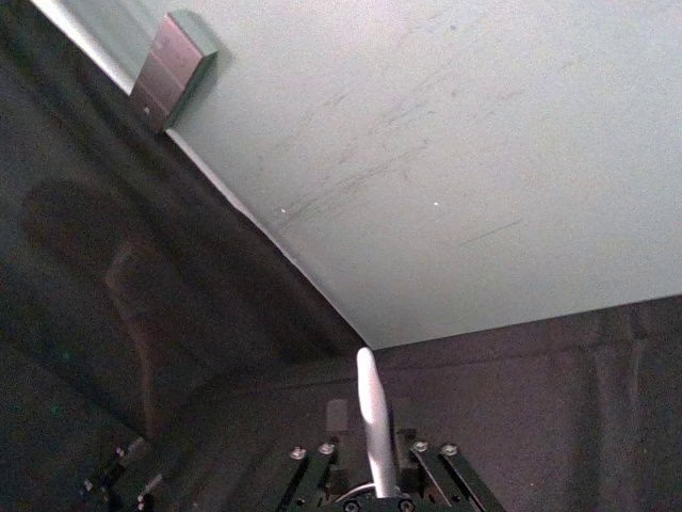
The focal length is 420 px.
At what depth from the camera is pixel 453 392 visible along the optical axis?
0.393 m

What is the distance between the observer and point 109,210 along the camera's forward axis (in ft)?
2.904

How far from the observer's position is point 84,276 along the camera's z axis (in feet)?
2.813

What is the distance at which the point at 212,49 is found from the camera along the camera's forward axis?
0.731 m

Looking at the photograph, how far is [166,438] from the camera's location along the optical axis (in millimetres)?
840

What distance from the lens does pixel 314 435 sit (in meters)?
0.488

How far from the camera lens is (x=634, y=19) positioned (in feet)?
1.518

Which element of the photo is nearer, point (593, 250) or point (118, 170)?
point (593, 250)

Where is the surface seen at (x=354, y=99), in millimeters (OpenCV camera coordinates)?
(23, -254, 678)

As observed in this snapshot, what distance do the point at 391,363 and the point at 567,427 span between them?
21.4 centimetres

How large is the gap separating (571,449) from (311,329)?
77.6 centimetres

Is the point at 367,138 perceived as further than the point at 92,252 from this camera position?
No

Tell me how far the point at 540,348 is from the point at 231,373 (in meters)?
0.689

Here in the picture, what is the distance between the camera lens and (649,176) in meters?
0.554

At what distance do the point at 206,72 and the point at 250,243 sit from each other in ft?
1.213

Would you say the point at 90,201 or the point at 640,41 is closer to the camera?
the point at 640,41

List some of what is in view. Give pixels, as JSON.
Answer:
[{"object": "handle", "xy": [373, 428]}]

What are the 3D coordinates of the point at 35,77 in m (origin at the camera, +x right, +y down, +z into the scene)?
(-0.612, -0.360, 0.835)
